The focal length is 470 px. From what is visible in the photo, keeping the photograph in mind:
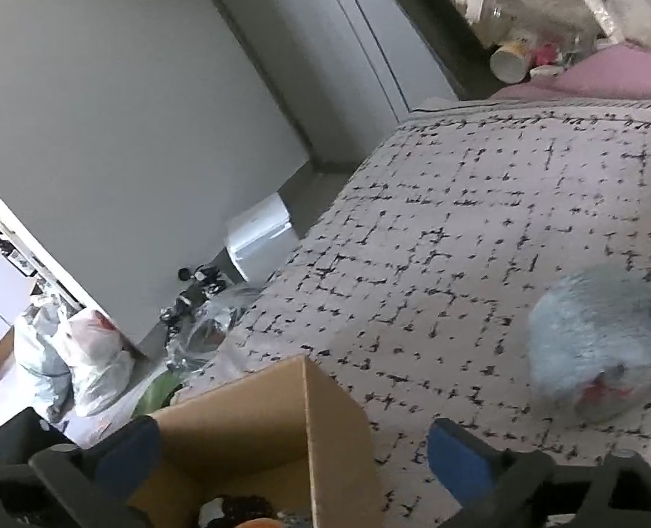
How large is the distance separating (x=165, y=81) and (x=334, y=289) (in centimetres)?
112.1

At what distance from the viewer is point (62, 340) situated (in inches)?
47.00

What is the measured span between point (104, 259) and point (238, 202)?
0.482 m

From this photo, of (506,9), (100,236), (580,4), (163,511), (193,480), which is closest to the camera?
(163,511)

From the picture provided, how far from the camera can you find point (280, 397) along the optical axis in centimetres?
28.8

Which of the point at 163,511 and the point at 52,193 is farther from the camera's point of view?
the point at 52,193

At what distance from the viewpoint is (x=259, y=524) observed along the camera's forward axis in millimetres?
254

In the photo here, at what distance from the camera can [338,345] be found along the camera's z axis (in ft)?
1.280

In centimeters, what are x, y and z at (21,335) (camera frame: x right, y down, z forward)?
(-99.6, 21.5, 130.5)

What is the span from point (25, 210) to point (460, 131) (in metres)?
1.070

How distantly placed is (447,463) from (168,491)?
265 mm

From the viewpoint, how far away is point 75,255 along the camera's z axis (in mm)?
1164

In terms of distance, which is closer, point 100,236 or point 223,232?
point 100,236

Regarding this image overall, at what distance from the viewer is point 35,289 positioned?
155.9 centimetres

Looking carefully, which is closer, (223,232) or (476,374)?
(476,374)

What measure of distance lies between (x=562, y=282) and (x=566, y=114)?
0.306 m

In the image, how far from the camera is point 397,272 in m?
0.426

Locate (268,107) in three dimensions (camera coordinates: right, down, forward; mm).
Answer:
(-190, -543, 1556)

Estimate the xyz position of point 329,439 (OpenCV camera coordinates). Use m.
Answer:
(0.003, 0.091, 0.233)

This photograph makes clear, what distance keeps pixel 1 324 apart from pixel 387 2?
223.4 cm

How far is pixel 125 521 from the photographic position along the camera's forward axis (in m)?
0.059

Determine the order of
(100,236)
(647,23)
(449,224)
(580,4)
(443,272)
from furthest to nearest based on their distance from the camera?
1. (100,236)
2. (580,4)
3. (647,23)
4. (449,224)
5. (443,272)

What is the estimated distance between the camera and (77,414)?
50.54 inches
